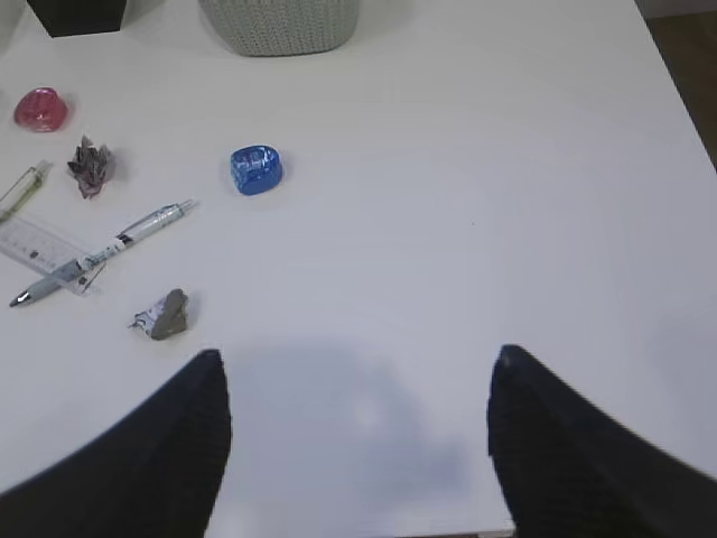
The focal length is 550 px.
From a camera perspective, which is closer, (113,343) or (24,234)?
(113,343)

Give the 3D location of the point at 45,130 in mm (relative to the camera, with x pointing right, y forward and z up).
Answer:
(-279, 492, 104)

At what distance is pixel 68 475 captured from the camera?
0.073m

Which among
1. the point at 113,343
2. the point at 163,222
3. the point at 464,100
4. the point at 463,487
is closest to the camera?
the point at 463,487

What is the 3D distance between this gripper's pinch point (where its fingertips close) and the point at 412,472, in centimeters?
24.4

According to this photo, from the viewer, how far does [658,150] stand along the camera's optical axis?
17.03 inches

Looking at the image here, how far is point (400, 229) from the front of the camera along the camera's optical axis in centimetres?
41.7

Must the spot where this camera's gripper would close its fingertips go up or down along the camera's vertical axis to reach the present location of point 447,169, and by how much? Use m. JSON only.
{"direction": "up", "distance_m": 0.088}

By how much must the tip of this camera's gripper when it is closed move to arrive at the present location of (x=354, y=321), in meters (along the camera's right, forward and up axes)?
(-0.003, 0.264, -0.026)

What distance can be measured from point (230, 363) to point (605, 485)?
334 millimetres

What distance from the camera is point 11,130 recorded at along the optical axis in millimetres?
498

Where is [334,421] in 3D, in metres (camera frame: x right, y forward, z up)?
(-0.017, 0.353, -0.112)

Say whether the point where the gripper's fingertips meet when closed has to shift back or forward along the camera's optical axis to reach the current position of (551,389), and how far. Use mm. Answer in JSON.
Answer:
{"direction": "back", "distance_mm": 25}

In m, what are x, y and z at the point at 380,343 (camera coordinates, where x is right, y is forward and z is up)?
(0.014, 0.375, -0.065)

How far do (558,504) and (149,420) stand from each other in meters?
0.065

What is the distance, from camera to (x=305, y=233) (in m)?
0.422

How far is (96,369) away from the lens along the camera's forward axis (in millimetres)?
383

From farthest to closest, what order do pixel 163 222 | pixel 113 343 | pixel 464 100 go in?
pixel 464 100 → pixel 163 222 → pixel 113 343

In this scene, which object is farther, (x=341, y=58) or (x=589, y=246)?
(x=341, y=58)

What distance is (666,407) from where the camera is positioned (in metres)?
0.342

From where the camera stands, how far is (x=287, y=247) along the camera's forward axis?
0.418m

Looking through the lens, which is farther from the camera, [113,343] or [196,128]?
[196,128]

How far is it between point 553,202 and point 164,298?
299 mm

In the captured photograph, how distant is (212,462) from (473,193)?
0.352 m

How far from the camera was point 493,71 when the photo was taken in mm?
488

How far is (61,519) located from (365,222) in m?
0.365

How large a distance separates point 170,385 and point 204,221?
0.350m
